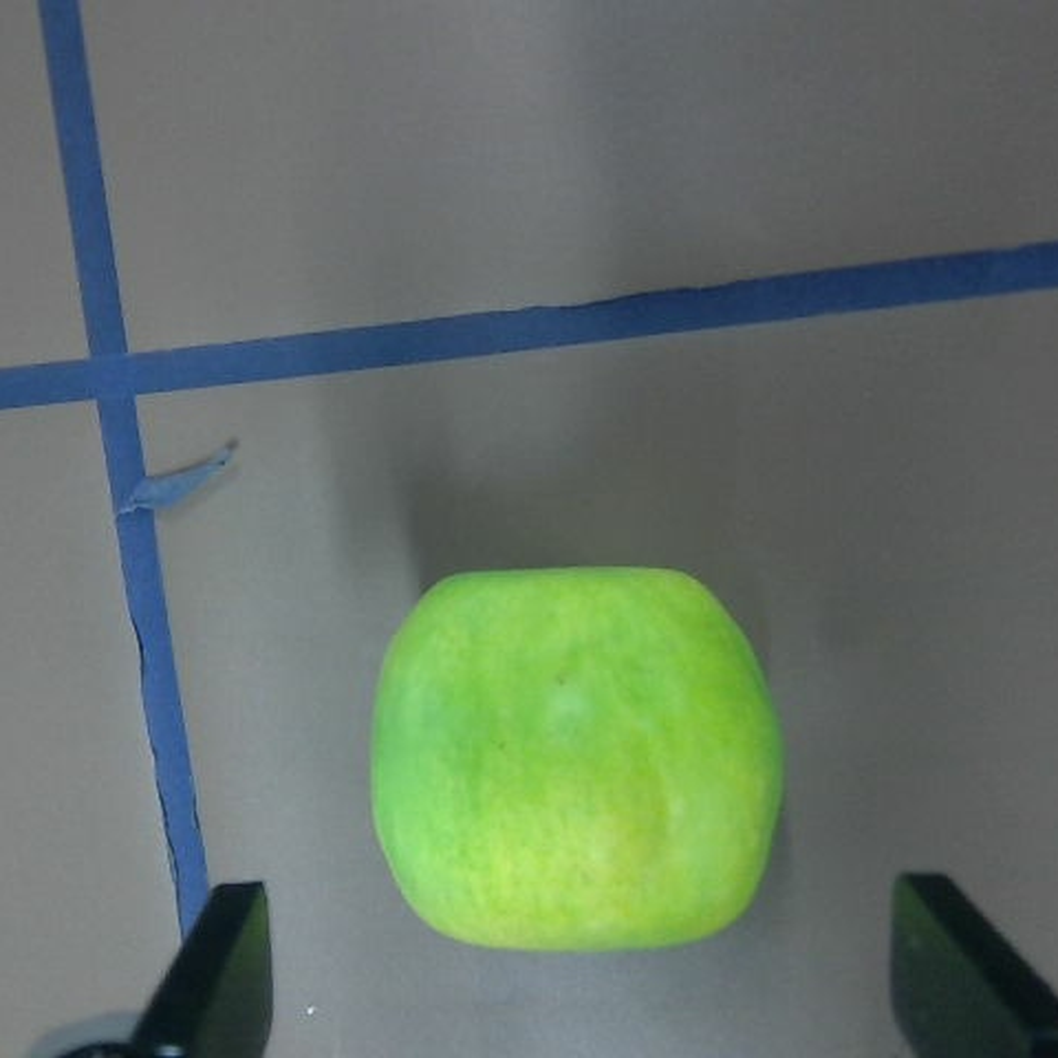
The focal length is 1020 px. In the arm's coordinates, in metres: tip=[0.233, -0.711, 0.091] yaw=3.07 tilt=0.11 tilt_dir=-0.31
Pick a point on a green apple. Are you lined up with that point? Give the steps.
Green apple: at (574, 757)
Where the gripper would land: (577, 862)
Gap right in the picture ≈ 0.000 m
Gap up in the picture ≈ 0.017 m
Picture right, in the arm's axes = (cos(yaw), sin(yaw)) = (cos(3.07), sin(3.07)) = (-0.997, 0.072)
Picture up, in the arm's axes = (-sin(yaw), cos(yaw)) = (-0.072, -0.997)
Move = gap right × picture right + gap up × picture up = 0.000 × (-0.997, 0.072) + 0.017 × (-0.072, -0.997) = (-0.001, -0.017) m
Target = tip + move = (0.233, -0.711) + (-0.001, -0.017) = (0.232, -0.728) m
Length of the move = √((-0.001)² + (-0.017)²) = 0.017 m
Lined up (within 0.02 m)? 0.017 < 0.02, so yes
